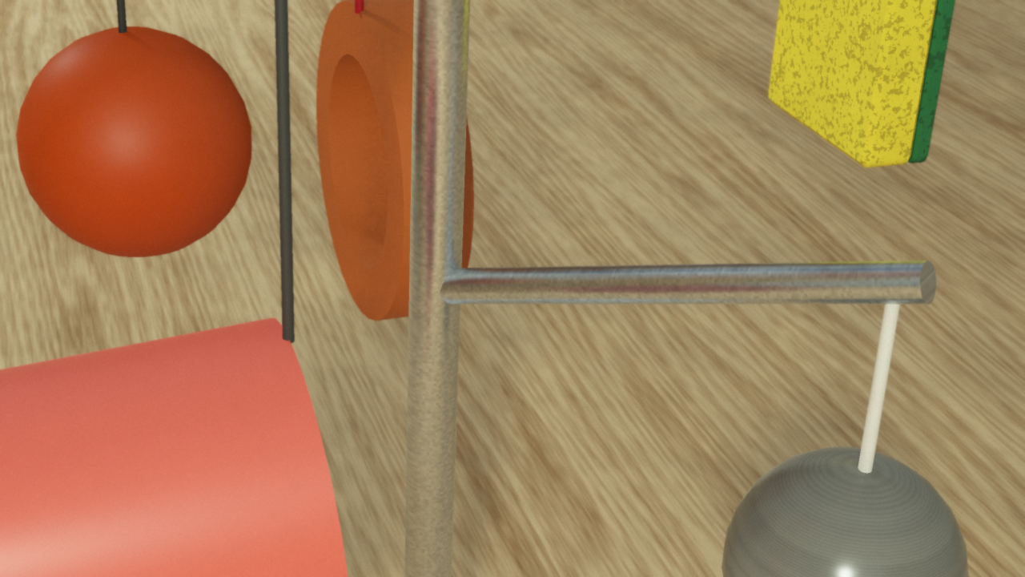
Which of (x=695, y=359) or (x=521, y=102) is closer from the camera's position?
(x=695, y=359)

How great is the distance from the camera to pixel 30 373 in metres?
0.35

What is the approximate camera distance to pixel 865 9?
49.5 cm

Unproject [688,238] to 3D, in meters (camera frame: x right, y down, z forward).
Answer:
(0.117, -0.033, 1.036)

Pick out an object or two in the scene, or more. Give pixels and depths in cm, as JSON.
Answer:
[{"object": "ball", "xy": [134, 142], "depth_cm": 42.1}]

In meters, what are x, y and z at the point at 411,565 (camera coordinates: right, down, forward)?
(-0.034, 0.092, 0.517)

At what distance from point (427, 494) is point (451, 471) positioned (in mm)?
11

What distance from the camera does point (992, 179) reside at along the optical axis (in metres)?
1.16

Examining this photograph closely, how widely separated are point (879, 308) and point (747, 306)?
3.22 inches

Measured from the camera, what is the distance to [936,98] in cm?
50.2

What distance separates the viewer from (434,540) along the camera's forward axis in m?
0.51

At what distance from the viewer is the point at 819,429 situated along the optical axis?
0.82 meters

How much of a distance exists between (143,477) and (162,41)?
0.504 feet

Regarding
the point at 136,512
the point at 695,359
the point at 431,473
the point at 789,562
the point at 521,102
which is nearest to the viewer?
the point at 136,512

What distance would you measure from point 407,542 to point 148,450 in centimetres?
19.1

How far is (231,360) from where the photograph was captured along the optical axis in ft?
1.16

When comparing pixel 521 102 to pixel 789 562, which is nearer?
pixel 789 562

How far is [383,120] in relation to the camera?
0.51 m
